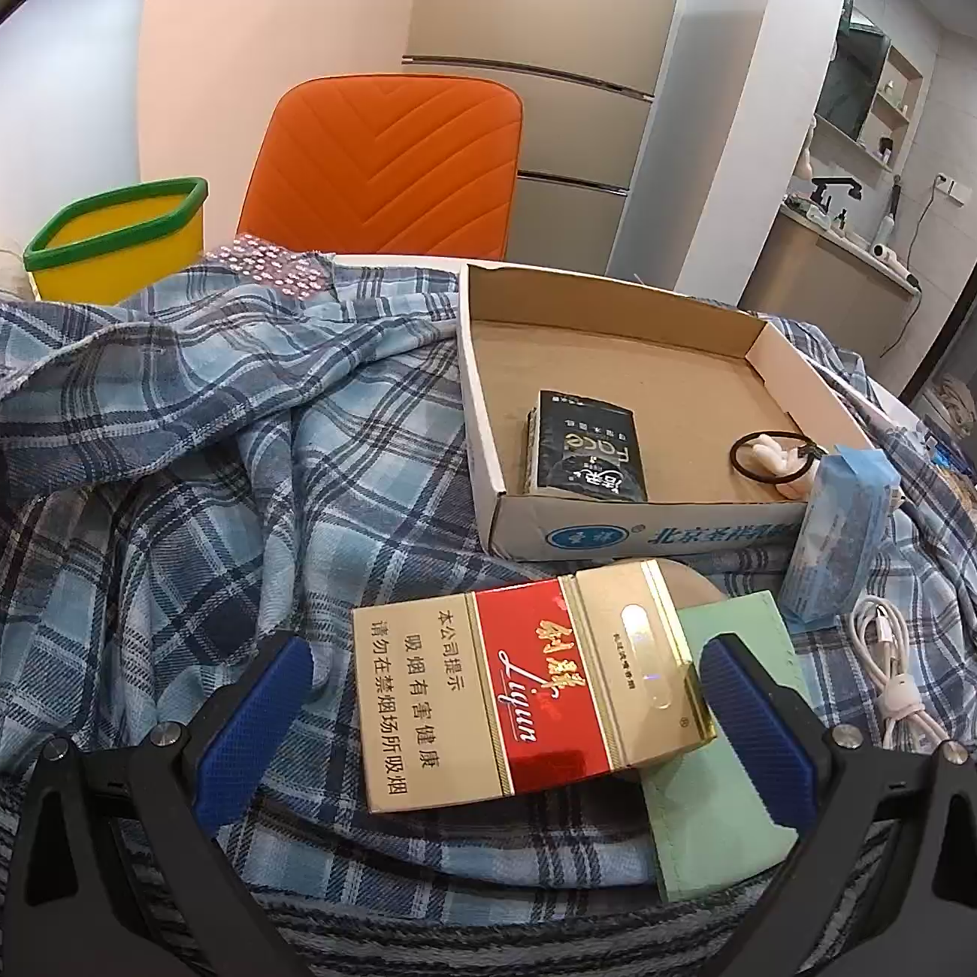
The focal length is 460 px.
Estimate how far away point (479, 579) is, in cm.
15.5
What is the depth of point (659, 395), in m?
0.265
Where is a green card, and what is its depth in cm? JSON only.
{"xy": [721, 811], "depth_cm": 10.0}
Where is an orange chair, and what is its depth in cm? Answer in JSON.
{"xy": [384, 165], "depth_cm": 43.6}
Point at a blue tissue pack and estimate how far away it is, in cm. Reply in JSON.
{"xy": [836, 542], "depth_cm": 14.8}
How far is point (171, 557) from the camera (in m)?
0.135
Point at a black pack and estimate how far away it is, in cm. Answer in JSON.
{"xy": [587, 450], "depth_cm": 18.7}
